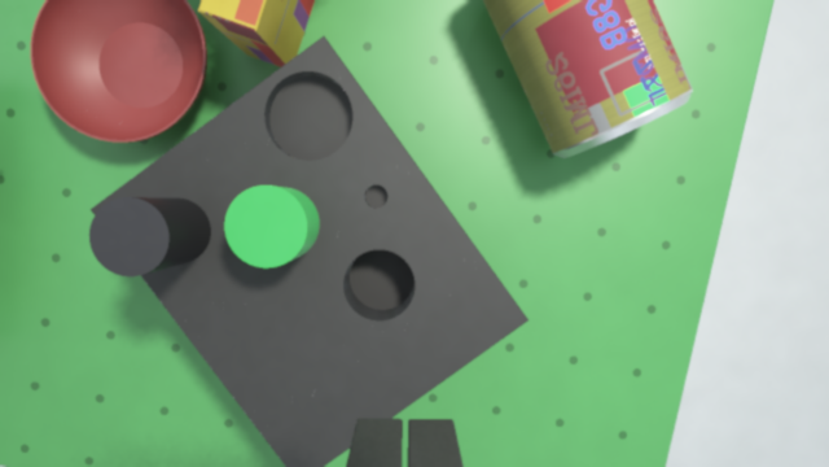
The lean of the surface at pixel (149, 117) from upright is 56°.
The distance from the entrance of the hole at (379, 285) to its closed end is 27 millimeters.
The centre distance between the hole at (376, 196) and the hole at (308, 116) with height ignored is 49 millimeters.
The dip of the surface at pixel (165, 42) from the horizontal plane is 1°.
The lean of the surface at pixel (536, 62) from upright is 29°.
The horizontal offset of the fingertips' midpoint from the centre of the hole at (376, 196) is 55 millimeters.
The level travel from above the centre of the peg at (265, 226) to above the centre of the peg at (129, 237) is 50 millimeters.
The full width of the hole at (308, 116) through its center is 42 millimeters.
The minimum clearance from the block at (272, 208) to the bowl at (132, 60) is 23 millimeters.
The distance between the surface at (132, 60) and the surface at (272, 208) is 165 millimeters.
